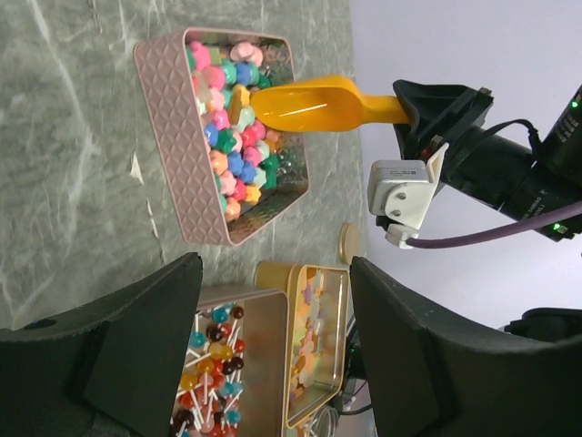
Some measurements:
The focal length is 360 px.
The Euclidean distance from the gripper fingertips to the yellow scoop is 10 inches.
